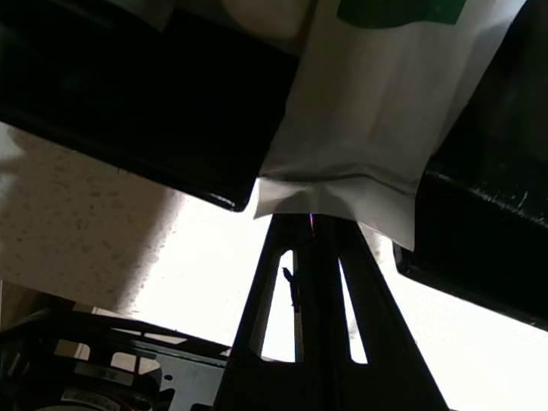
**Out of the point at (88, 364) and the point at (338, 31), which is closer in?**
point at (338, 31)

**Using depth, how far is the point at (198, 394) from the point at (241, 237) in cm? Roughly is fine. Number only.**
22

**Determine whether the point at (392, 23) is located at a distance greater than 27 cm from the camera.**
no

